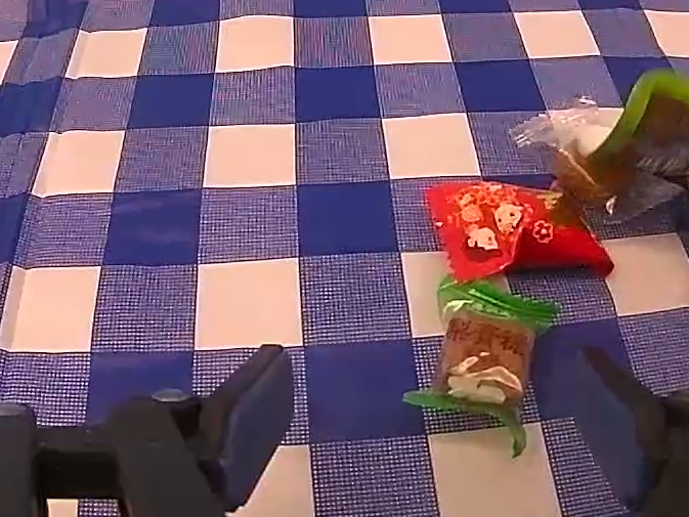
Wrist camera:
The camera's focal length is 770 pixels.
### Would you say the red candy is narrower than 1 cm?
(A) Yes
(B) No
(B) No

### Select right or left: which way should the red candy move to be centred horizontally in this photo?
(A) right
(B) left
(B) left

